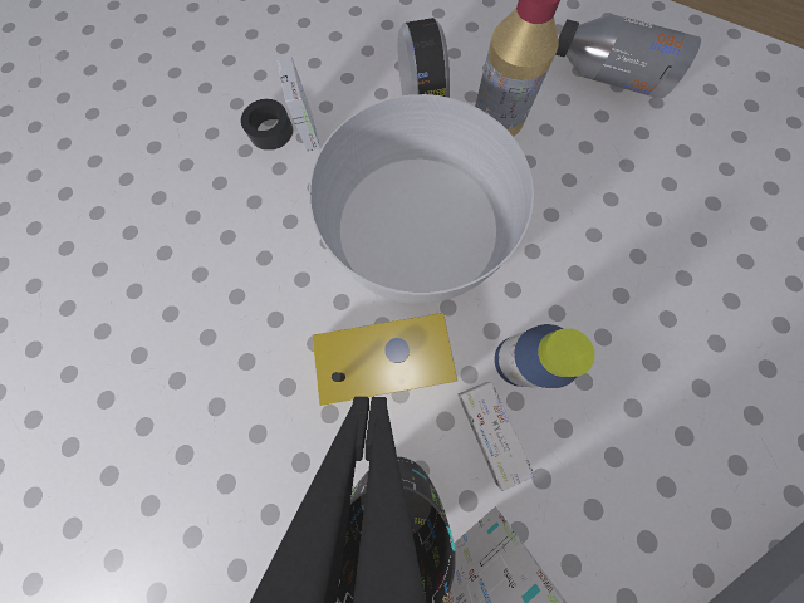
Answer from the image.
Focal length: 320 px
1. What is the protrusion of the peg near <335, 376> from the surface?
0.8 inches
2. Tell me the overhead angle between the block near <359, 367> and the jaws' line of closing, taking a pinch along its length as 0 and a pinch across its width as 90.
10°
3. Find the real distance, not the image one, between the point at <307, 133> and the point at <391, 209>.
4.5 inches
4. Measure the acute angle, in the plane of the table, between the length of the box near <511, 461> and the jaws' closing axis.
67°
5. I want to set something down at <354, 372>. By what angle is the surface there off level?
0°
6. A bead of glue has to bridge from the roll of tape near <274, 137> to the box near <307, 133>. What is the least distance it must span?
0.4 inches
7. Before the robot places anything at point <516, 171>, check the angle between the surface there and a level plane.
87°
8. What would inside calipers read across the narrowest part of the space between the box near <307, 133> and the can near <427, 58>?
3.9 inches
